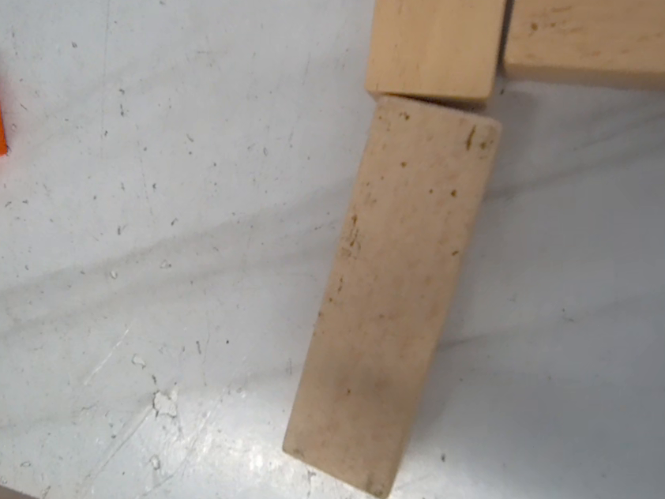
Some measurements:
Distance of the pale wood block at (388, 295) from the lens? 12.7 cm
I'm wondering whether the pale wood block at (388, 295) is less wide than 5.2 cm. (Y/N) Y
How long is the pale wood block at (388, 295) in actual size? 8.9 cm
